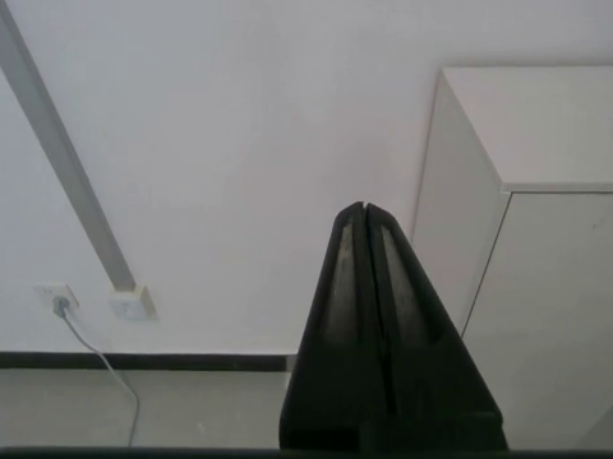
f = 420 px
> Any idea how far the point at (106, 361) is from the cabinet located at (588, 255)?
Approximately 87.4 centimetres.
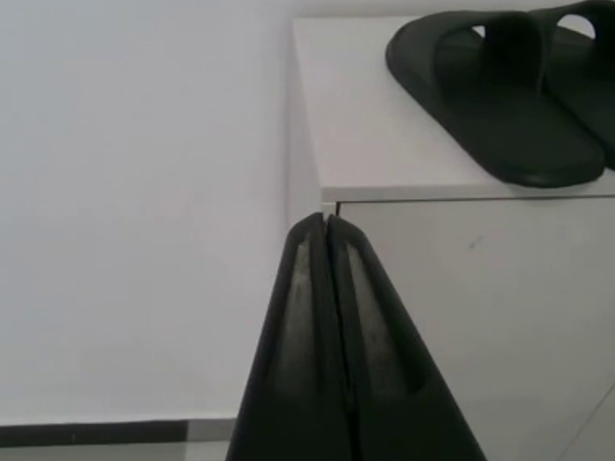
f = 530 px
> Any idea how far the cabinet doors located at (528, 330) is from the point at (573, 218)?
Approximately 8.8 centimetres.
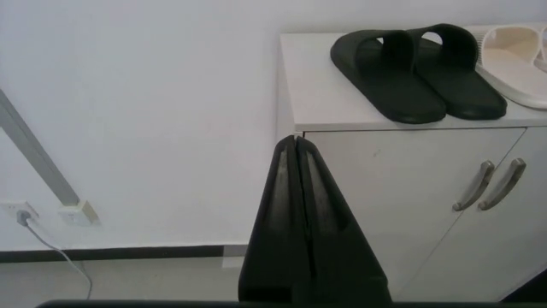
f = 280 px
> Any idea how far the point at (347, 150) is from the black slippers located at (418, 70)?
Approximately 12.5 centimetres.
